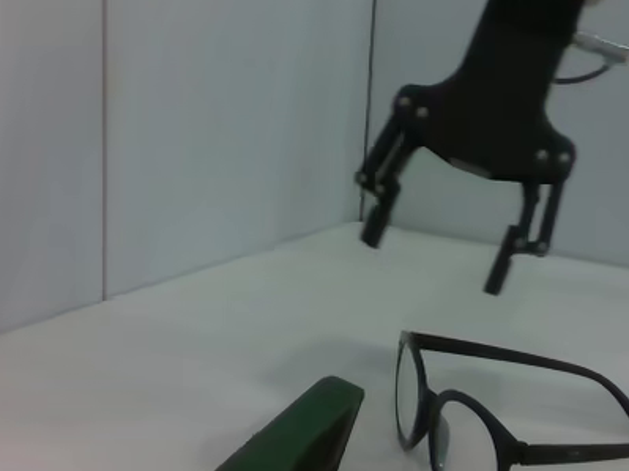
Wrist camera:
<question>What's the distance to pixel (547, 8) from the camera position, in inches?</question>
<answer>~17 inches.</answer>
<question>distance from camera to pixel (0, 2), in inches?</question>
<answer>~23 inches.</answer>
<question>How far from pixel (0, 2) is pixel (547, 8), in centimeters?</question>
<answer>~32 centimeters.</answer>
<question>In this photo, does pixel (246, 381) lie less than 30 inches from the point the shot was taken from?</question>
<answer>Yes.</answer>
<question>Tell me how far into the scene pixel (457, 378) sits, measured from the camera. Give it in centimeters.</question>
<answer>~59 centimeters.</answer>
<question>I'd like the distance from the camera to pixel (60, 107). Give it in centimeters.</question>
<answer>~63 centimeters.</answer>
